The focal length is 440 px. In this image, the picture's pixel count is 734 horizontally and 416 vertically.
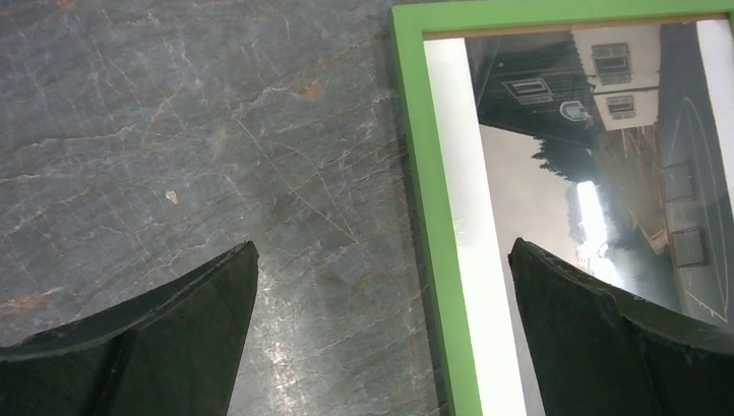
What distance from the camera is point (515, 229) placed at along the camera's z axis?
0.348 m

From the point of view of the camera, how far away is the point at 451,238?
331mm

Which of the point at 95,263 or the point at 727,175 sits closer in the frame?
the point at 95,263

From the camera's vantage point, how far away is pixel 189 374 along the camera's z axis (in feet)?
0.330

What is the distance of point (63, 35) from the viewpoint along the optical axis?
0.319 m

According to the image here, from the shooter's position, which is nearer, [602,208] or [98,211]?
[98,211]

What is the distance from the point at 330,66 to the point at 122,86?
0.491 feet

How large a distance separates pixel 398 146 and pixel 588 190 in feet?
0.541

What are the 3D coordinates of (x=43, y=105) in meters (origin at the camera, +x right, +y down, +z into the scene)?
(-0.224, -0.071, 0.314)

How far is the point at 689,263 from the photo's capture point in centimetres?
36.6

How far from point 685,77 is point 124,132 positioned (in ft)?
1.532

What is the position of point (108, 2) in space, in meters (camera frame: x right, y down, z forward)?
(-0.187, -0.149, 0.324)

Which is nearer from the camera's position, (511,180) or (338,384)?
(338,384)

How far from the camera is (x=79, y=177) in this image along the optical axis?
0.314 m

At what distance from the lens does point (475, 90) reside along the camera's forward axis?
1.139 ft

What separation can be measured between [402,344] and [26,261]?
0.868ft

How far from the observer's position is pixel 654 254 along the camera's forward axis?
363 mm

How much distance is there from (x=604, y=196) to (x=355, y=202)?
21.1 cm

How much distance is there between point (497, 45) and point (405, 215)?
0.524 ft

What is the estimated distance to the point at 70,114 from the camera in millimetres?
316

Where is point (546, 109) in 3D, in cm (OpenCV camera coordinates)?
(15.0, -8.2, 35.7)
